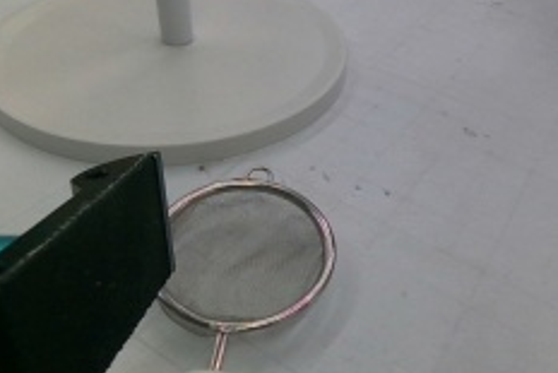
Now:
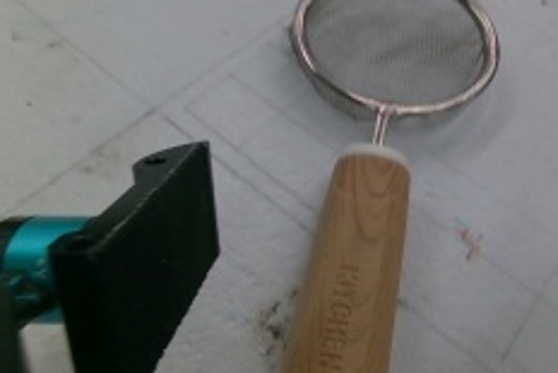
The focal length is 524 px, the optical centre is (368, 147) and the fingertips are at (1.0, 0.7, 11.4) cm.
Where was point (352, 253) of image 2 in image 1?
out of view
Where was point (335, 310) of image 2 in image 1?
out of view
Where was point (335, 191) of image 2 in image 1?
out of view
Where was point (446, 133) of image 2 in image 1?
[291, 336]
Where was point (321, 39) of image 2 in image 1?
[179, 255]
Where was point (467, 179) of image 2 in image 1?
out of view
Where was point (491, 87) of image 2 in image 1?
[332, 286]
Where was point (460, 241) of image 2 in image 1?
out of view
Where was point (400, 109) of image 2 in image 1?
[239, 326]
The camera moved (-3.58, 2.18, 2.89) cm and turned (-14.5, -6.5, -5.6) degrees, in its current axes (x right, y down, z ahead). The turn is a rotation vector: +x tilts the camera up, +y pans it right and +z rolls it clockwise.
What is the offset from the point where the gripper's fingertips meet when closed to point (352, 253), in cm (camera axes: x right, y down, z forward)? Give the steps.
Same point in image 1: out of view, so can't triangulate
Depth by eye: about 12.5 cm
Right of the camera = (x - centre x) * depth / focal length = (352 - 368) * 12.5 / 524 = -0.4 cm
Down from the camera = (y - centre y) * depth / focal length = (253 - 147) * 12.5 / 524 = 2.5 cm
Offset = (right, down, depth) - fingertips = (-0.4, 2.5, 12.5) - (1.0, 0.7, 11.4) = (-1.4, 1.8, 1.1) cm
If I closed now, would that point be between the fingertips? no
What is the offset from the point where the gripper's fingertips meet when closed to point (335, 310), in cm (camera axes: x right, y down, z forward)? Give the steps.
Same point in image 1: out of view, so can't triangulate
Depth by eye: about 11.7 cm
Right of the camera = (x - centre x) * depth / focal length = (335 - 368) * 11.7 / 524 = -0.7 cm
Down from the camera = (y - centre y) * depth / focal length = (310 - 147) * 11.7 / 524 = 3.6 cm
Offset = (right, down, depth) - fingertips = (-0.7, 3.6, 11.7) - (1.0, 0.7, 11.4) = (-1.7, 2.9, 0.3) cm
If I closed now, would that point be between the fingertips? no
